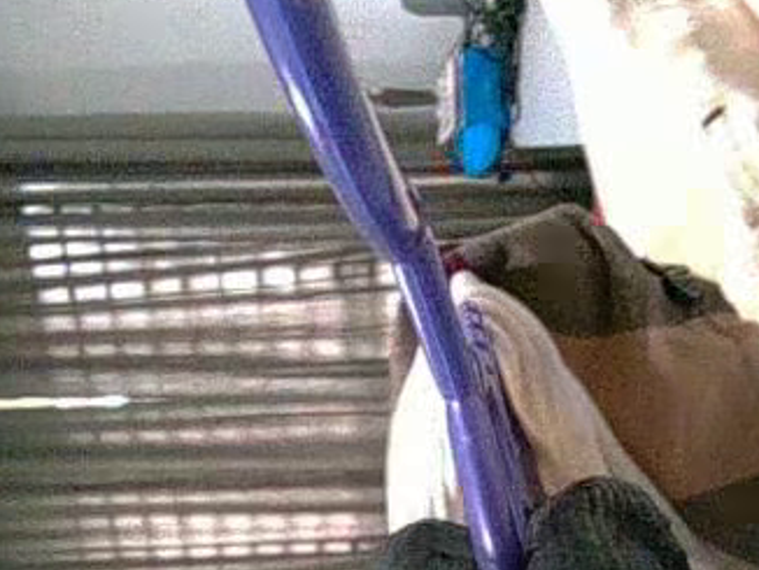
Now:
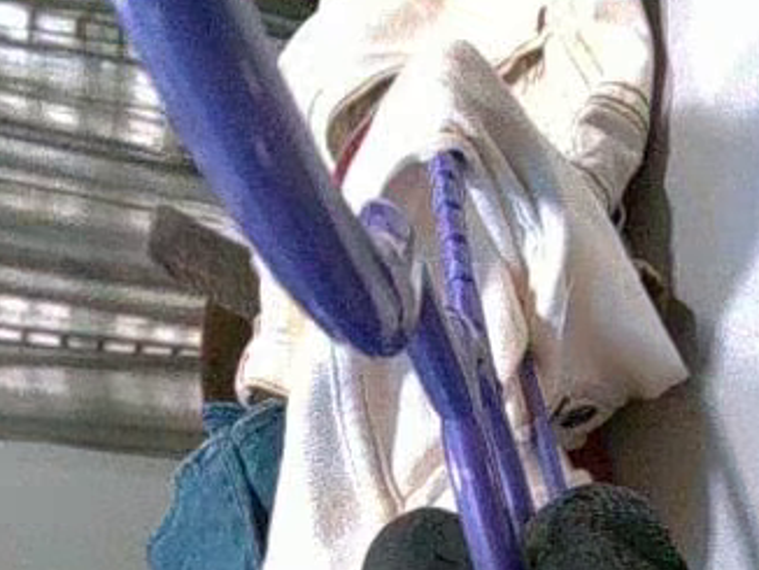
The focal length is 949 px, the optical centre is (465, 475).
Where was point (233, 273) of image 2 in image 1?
hidden
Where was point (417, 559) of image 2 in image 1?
on the gripper
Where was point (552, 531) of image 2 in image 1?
on the gripper
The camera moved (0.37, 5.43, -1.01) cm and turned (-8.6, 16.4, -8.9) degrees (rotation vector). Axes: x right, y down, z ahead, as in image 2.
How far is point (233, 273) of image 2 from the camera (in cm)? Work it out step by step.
Match in image 1: hidden, so can't triangulate
Estimated depth ≈ 50.6 cm
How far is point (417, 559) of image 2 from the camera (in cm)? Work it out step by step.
Match in image 1: it moves with the camera, so can't triangulate
Estimated depth ≈ 8.1 cm
